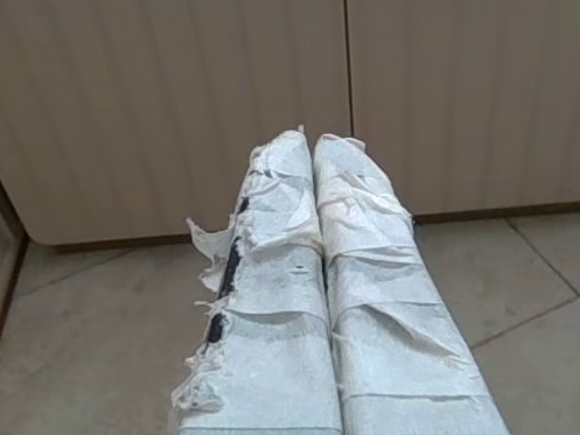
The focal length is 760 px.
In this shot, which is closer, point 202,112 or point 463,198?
point 202,112

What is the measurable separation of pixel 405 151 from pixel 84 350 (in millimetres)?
449

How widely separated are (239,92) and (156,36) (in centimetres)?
10.7

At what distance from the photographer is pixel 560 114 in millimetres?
835

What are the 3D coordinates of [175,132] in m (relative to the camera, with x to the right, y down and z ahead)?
(-0.128, -0.096, 0.841)

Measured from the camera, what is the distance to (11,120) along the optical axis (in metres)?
0.824

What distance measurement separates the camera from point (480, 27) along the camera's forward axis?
2.456 ft

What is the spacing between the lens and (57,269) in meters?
1.006

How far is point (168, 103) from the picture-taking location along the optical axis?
0.810 m

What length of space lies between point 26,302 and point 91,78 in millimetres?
347

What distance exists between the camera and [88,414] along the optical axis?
0.851 metres

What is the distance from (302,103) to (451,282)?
0.971 feet

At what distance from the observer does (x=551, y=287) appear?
35.88 inches

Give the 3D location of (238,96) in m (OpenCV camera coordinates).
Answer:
(-0.055, -0.129, 0.803)

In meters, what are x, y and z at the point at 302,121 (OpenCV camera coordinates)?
(0.014, -0.107, 0.842)

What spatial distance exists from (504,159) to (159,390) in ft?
1.569

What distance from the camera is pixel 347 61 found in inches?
30.45

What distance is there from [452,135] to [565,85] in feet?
0.416

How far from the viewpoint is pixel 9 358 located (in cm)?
91.2
